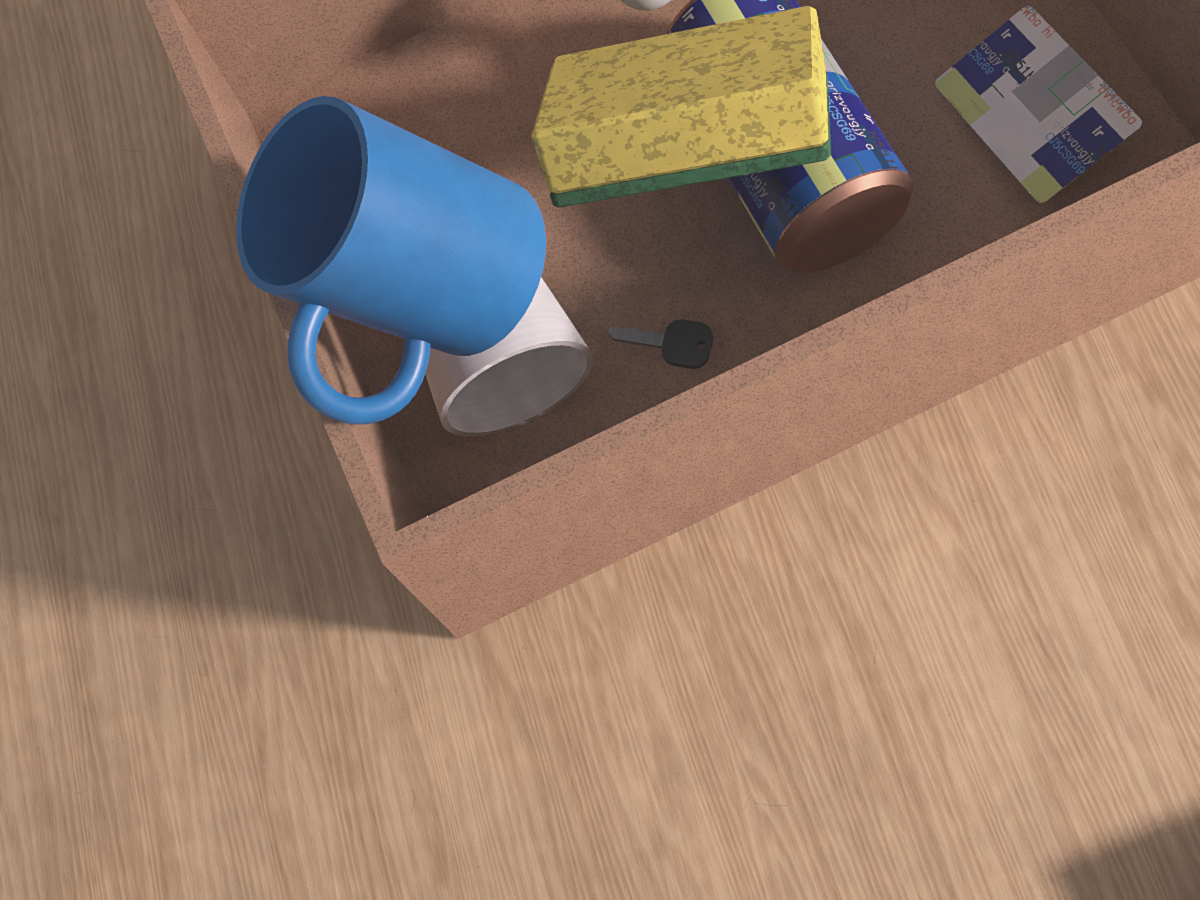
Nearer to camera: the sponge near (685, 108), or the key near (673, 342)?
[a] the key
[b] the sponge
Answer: b
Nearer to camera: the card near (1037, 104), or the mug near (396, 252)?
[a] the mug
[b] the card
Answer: a
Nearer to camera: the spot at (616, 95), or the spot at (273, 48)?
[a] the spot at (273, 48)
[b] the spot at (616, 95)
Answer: b
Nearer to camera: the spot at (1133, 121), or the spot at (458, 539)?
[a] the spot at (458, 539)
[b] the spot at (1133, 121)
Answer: a
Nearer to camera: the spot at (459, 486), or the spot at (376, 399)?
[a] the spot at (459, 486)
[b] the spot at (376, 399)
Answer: b
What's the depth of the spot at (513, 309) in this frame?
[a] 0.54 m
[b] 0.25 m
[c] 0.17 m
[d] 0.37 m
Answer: a
